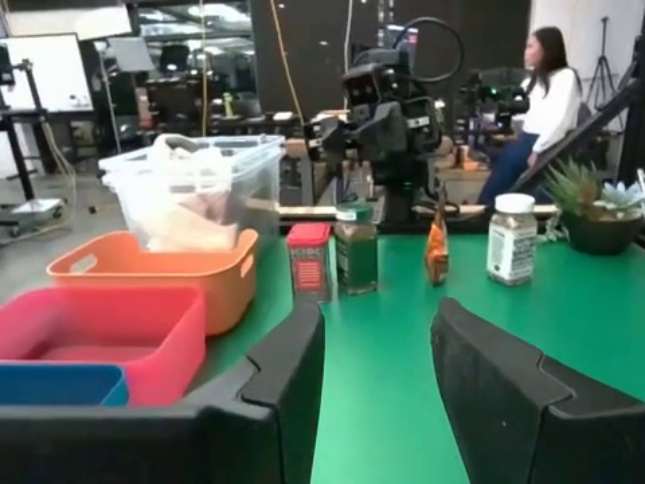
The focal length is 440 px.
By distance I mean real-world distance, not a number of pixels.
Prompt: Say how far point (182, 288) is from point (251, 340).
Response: 8.9 centimeters

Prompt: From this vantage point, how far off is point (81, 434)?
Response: 3.5 centimeters

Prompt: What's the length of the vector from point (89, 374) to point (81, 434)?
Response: 32.1 centimeters

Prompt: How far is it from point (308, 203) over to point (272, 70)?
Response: 270.9 centimeters

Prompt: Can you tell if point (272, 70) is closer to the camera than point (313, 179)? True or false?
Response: false

